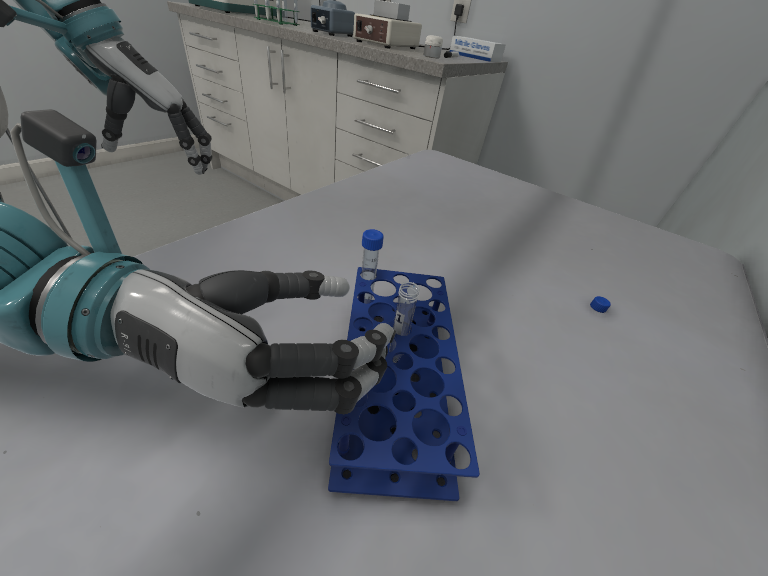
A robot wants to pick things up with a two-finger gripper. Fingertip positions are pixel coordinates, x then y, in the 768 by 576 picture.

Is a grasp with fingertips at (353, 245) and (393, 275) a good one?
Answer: Yes

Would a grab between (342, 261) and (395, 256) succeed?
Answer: Yes

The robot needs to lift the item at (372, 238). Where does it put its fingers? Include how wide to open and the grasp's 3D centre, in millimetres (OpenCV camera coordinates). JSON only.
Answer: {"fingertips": [[350, 257], [390, 262]], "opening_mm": 41, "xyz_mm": [-14, -29, 334]}

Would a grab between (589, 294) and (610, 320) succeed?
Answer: Yes

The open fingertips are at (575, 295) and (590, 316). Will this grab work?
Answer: No

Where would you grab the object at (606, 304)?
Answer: [[583, 298], [614, 315]]

